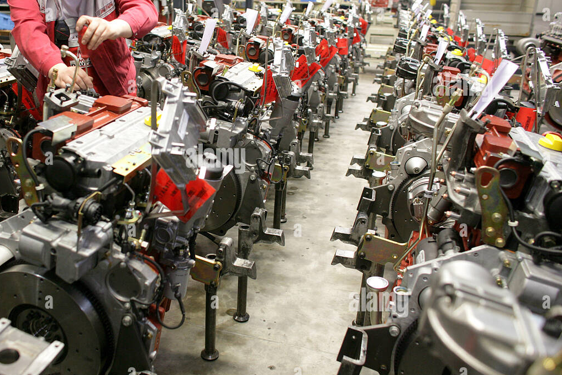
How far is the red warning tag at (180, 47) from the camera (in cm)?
554.3
